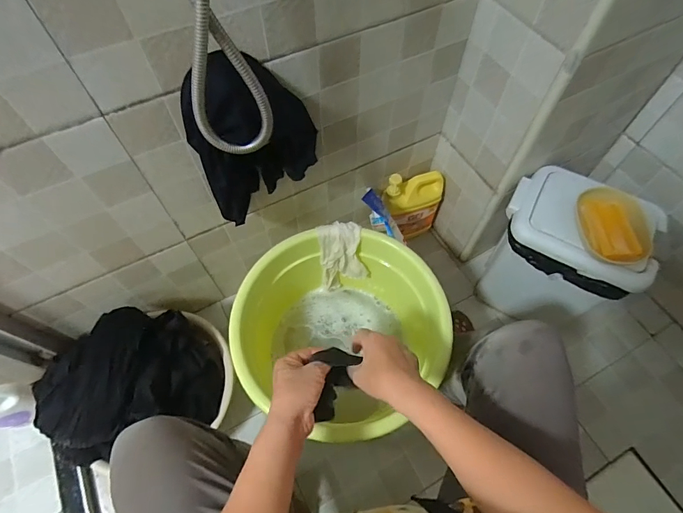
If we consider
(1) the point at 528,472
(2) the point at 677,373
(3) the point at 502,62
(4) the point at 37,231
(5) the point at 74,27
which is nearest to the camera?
(1) the point at 528,472

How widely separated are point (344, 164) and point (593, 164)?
0.654m

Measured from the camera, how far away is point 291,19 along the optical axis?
20.37 inches

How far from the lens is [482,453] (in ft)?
1.242

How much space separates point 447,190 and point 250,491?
80.6cm

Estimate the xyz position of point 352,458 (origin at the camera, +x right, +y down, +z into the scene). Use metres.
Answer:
(0.023, 0.427, 0.822)

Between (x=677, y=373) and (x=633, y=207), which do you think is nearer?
(x=633, y=207)

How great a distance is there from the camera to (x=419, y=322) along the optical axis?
755mm

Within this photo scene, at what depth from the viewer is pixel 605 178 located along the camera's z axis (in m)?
0.990

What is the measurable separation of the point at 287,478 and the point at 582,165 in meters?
1.003

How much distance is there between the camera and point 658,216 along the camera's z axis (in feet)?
2.383

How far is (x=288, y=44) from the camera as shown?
543mm

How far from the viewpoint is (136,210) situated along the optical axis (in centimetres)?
64.1

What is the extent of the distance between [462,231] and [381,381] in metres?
0.645

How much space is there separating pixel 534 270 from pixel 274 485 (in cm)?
64.1

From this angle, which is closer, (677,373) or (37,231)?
(37,231)

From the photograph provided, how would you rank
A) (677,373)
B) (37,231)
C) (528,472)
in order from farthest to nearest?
(677,373) → (37,231) → (528,472)

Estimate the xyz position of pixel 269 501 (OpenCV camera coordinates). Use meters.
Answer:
(-0.069, 0.233, 0.369)

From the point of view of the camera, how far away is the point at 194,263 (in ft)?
2.681

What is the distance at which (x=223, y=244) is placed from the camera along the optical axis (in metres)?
0.831

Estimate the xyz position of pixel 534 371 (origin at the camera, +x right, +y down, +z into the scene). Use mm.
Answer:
(245, 146, 493)

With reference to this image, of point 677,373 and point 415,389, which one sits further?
point 677,373

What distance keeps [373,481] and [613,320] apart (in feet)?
2.397
